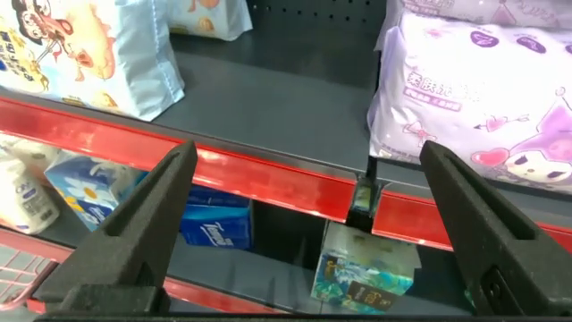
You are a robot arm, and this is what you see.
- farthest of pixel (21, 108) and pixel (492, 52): Pixel (21, 108)
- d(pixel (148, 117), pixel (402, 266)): 38 centimeters
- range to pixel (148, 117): 28 centimeters
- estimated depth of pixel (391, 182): 24 centimeters
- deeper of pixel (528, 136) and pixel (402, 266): Pixel (402, 266)
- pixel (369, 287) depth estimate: 45 centimeters
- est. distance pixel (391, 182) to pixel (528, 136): 10 centimeters
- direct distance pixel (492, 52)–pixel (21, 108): 42 centimeters
